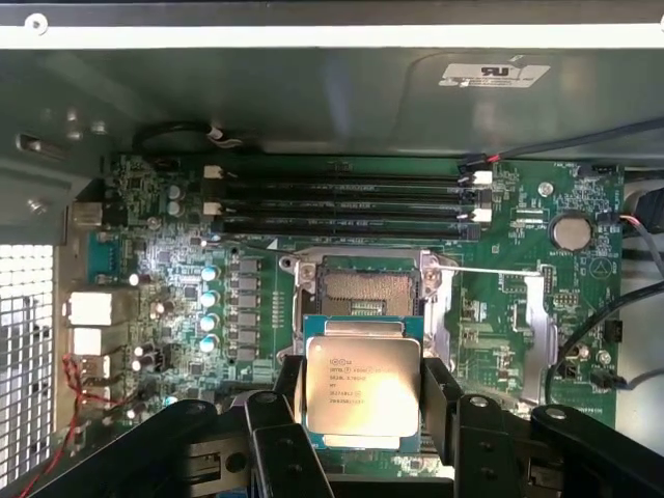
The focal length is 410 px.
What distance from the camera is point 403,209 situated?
237mm

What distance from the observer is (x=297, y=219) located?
0.242 metres

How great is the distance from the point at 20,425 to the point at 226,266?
12.6 cm

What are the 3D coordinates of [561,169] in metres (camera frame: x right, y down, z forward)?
(0.133, -0.049, 0.234)

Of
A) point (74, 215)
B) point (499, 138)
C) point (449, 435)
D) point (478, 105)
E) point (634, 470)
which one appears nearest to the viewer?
point (634, 470)

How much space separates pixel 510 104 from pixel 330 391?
126 millimetres

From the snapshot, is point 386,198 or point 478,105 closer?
point 478,105

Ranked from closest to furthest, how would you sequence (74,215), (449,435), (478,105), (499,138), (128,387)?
1. (449,435)
2. (478,105)
3. (499,138)
4. (74,215)
5. (128,387)

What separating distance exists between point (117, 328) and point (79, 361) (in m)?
0.027

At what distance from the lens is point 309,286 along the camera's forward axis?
0.785 ft

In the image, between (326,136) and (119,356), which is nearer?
(326,136)

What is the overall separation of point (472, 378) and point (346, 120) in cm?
16.2

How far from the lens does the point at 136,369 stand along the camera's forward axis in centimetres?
23.9

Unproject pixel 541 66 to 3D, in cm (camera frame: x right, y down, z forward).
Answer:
(6.3, -5.6, 12.2)

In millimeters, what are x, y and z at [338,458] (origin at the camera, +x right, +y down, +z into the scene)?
(4, 123, 244)

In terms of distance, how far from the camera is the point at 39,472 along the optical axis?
0.677 ft

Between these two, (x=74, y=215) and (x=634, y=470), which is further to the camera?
(x=74, y=215)

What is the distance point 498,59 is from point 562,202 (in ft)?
0.482

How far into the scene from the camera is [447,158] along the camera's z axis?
0.773 ft

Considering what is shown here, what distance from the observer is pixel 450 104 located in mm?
157

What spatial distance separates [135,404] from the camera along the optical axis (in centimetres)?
24.4

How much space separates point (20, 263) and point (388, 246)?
188 mm

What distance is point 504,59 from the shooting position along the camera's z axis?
0.118 m
